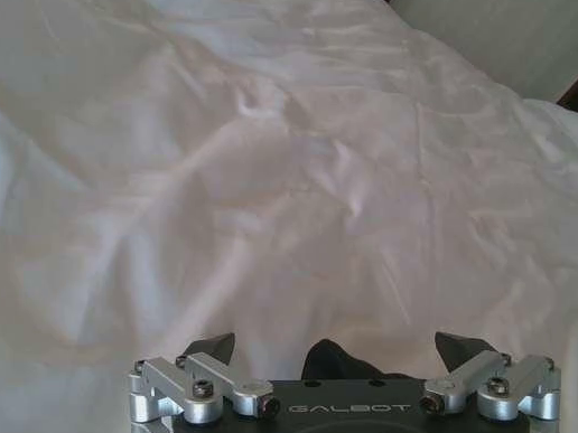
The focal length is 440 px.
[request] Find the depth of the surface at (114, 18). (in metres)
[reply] The surface at (114, 18) sits about 0.411 m away.
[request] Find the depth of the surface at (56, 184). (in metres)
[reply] The surface at (56, 184) sits about 0.247 m away.
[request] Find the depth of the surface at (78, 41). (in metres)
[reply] The surface at (78, 41) sits about 0.336 m away.
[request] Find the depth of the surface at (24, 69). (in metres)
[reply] The surface at (24, 69) sits about 0.278 m away.
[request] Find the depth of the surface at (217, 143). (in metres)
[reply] The surface at (217, 143) sits about 0.341 m away.
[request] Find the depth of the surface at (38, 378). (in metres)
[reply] The surface at (38, 378) sits about 0.168 m away.
